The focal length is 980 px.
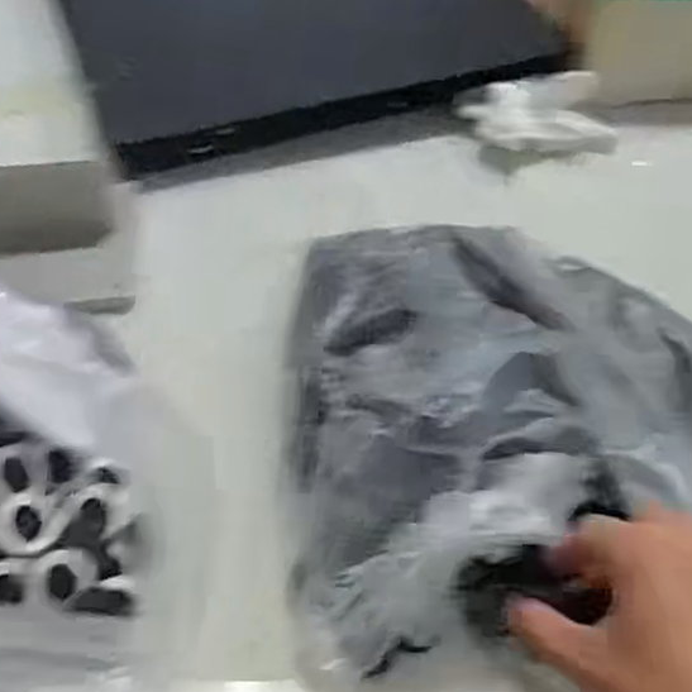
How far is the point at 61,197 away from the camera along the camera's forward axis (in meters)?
0.651

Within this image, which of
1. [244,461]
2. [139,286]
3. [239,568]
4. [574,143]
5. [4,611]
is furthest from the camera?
[574,143]

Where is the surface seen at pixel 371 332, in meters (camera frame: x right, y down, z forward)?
(0.014, -0.008, 0.538)

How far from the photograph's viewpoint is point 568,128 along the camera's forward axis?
0.730 metres

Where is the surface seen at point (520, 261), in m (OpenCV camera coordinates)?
(0.101, -0.049, 0.565)

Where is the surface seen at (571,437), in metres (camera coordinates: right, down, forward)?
(0.113, 0.046, 0.492)

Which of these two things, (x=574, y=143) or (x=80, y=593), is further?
(x=574, y=143)

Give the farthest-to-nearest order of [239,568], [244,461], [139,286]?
1. [139,286]
2. [244,461]
3. [239,568]

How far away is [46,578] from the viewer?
428 millimetres

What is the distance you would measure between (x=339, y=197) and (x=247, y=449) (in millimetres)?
226

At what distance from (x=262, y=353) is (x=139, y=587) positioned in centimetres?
18.5

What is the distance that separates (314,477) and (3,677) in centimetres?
16.4

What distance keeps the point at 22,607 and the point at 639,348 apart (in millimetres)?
333

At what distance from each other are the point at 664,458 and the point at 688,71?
411mm

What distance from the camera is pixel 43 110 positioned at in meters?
0.790

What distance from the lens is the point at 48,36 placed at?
85.4 centimetres

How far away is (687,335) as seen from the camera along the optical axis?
54.3 centimetres

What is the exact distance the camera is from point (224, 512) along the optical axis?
19.64 inches

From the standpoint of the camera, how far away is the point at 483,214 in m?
0.696

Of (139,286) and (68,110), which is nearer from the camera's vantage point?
(139,286)

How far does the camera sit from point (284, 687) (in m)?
0.415

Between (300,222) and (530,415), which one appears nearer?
(530,415)

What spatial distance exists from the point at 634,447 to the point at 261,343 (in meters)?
0.224
